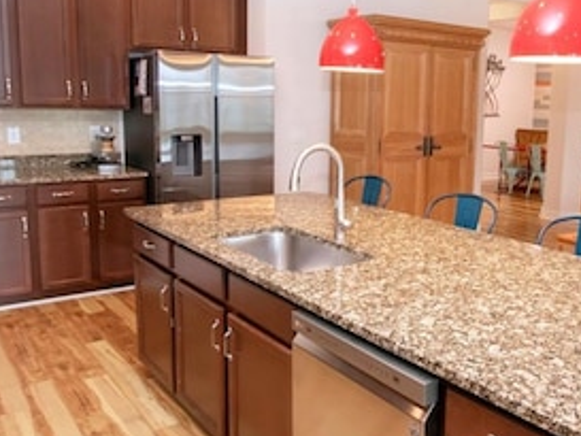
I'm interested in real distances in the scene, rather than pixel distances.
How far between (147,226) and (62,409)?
3.14ft

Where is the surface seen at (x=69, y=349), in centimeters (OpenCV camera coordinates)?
(-120, 72, 372)

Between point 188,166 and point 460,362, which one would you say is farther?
point 188,166

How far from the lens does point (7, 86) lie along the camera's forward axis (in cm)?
429

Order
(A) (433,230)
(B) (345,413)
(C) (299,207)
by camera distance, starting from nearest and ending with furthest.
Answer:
(B) (345,413) → (A) (433,230) → (C) (299,207)

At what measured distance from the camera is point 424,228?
2695mm

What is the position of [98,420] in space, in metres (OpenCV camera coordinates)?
(-0.82, 0.89, 2.98)

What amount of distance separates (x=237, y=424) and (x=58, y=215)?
252 centimetres

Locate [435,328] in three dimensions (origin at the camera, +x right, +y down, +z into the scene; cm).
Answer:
(37, 28, 153)

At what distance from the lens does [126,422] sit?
116 inches

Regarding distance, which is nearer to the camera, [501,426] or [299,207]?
[501,426]

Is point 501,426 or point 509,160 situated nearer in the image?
point 501,426

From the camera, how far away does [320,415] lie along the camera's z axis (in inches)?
71.3

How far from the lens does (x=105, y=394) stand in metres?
3.21

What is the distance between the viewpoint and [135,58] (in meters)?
4.49

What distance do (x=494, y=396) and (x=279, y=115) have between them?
12.8 feet

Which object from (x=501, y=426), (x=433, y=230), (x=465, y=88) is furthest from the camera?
(x=465, y=88)

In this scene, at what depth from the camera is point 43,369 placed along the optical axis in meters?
3.50

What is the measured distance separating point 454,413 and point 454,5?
5017mm

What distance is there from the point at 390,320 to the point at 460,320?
188 mm

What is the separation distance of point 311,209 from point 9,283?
2292 mm

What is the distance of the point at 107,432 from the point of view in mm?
2879

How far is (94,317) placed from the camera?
421cm
